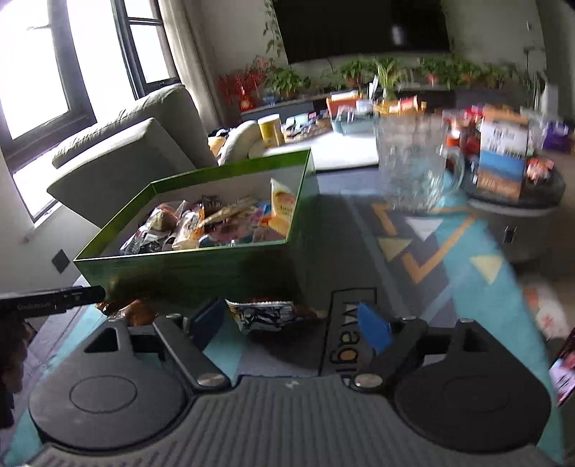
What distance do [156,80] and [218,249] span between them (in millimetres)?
2349

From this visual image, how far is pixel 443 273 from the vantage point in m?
0.205

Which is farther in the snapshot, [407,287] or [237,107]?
[237,107]

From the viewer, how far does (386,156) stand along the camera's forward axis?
0.265 m

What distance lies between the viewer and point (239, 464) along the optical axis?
1.23 inches

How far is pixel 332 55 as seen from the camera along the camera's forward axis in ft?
6.559

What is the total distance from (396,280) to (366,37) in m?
2.532

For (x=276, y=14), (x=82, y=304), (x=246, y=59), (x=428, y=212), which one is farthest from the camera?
(x=246, y=59)

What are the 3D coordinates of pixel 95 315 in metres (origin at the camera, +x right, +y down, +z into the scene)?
(-0.246, 0.098, 0.260)

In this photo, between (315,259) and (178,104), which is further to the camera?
(178,104)

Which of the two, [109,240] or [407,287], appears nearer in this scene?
[407,287]

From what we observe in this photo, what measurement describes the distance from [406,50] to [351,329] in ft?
8.695

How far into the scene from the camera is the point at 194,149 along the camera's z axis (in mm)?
697

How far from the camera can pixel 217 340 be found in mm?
207

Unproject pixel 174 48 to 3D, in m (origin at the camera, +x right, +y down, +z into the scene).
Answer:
(-1.015, -1.668, 1.738)

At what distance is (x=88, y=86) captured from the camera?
1110 mm

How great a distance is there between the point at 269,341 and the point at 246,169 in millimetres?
250

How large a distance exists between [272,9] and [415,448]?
275.8 centimetres

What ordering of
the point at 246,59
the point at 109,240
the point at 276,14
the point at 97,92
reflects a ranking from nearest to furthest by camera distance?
the point at 109,240, the point at 97,92, the point at 276,14, the point at 246,59

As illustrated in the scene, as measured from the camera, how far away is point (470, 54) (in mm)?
1677

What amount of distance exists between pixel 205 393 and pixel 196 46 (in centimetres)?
270.1

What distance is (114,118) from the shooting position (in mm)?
585

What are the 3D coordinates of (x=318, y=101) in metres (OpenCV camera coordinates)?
(0.248, -1.208, 2.137)
